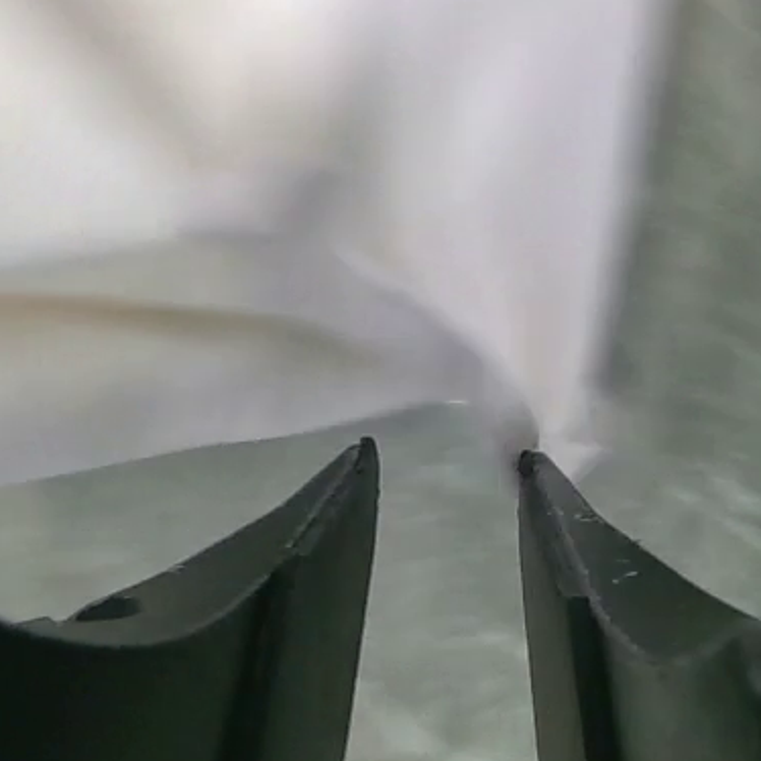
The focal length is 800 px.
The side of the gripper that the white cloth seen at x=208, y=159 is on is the left.
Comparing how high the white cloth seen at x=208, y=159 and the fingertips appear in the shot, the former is higher.
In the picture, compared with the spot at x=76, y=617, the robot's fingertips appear higher.
